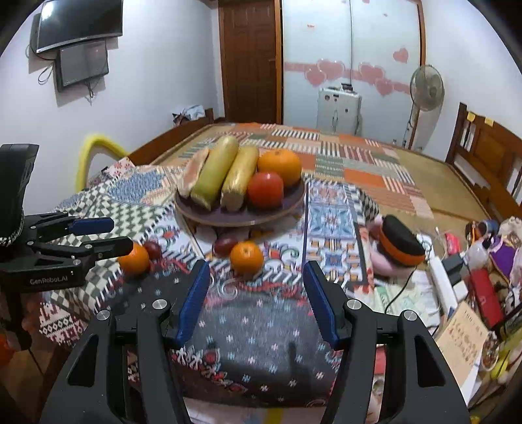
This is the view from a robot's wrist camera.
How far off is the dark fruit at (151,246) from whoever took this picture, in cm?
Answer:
Approx. 21.3 centimeters.
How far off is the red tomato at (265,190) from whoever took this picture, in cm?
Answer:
Approx. 24.3 centimeters.
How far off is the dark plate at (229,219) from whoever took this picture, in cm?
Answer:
Approx. 24.7 centimeters.
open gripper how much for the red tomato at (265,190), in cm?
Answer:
Approx. 4.5 centimeters.
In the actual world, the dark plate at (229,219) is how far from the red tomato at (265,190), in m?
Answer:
Approx. 0.057 meters.
